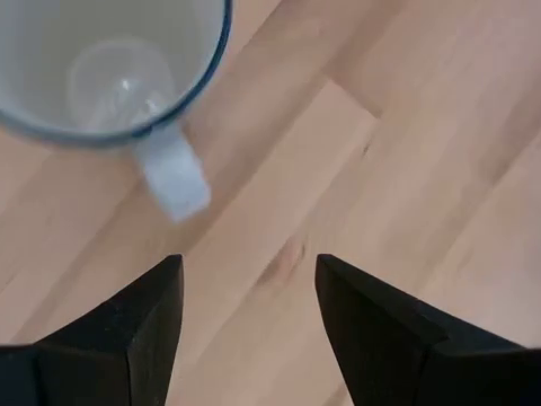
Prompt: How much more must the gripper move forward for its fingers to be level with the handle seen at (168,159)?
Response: 0.017 metres

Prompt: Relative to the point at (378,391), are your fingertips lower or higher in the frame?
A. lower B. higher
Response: B

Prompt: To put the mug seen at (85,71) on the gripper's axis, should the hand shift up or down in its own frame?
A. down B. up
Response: B

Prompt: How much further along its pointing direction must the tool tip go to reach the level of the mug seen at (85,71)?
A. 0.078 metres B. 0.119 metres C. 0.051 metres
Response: B

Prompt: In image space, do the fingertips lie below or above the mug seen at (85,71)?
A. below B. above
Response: A

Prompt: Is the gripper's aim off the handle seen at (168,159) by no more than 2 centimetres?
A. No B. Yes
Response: A

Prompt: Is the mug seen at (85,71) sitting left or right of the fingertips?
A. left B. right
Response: A

